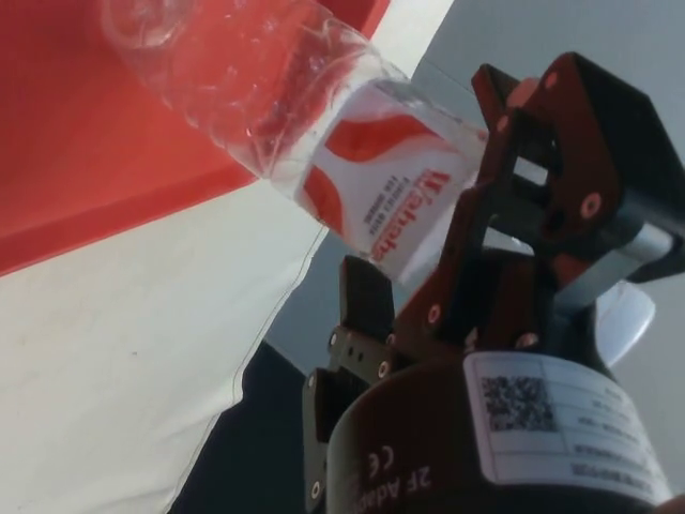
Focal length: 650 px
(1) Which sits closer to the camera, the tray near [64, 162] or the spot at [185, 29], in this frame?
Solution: The spot at [185, 29].
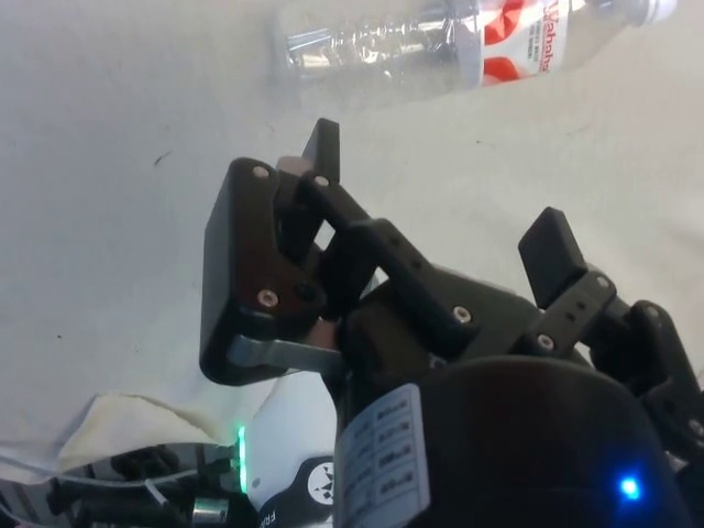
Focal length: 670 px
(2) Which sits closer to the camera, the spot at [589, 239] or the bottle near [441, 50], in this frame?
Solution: The bottle near [441, 50].
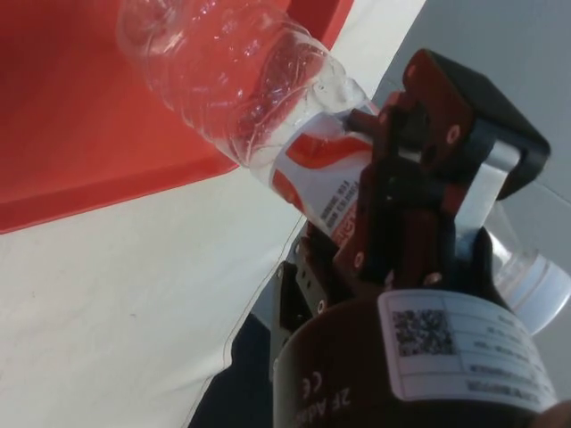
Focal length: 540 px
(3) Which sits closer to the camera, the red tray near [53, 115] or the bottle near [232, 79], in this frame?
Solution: The bottle.
